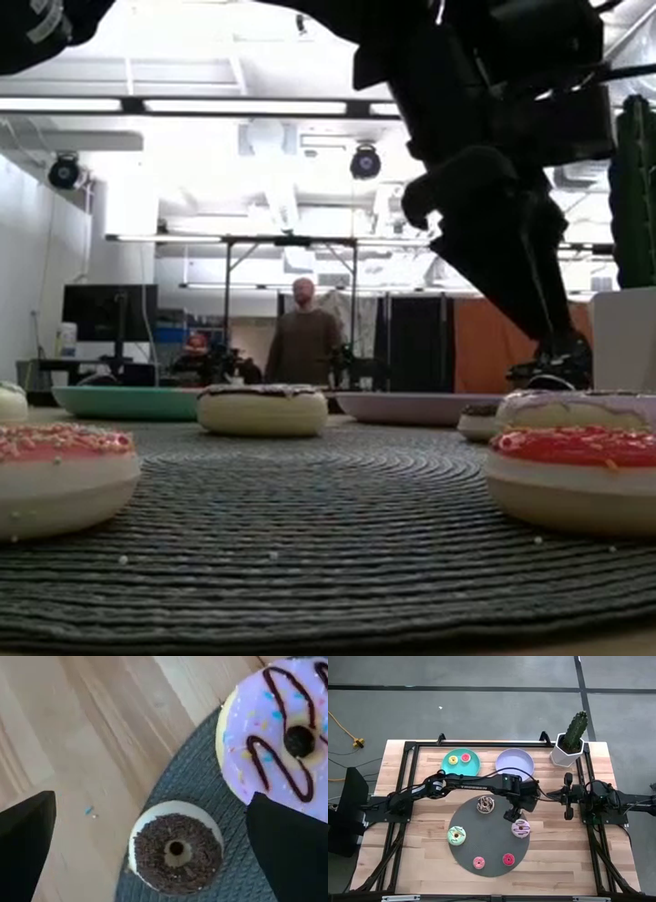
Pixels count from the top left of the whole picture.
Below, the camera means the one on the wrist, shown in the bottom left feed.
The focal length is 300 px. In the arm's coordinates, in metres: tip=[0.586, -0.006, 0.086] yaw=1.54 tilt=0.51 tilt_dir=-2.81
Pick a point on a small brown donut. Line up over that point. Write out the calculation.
Small brown donut: pixel (177, 851)
Going straight down, the gripper lands at: (166, 804)
Offset right in the image ≈ 0.006 m
Offset up in the image ≈ -0.024 m
Image right, in the arm's axes = (cos(yaw), sin(yaw)) = (cos(1.54), sin(1.54)) = (0.031, 1.000)
Image up, in the arm's axes = (-sin(yaw), cos(yaw)) = (-1.000, 0.031)
Move = offset right × image right + offset up × image up = 0.006 × (0.031, 1.000) + (-0.024) × (-1.000, 0.031) = (0.024, 0.005) m
New position = tip + move = (0.586, -0.006) + (0.024, 0.005) = (0.610, -0.001) m
Length of the move = √(0.024² + 0.005²) = 0.025 m
Already lined up (within 0.02 m)? 0.025 ≥ 0.02, so no
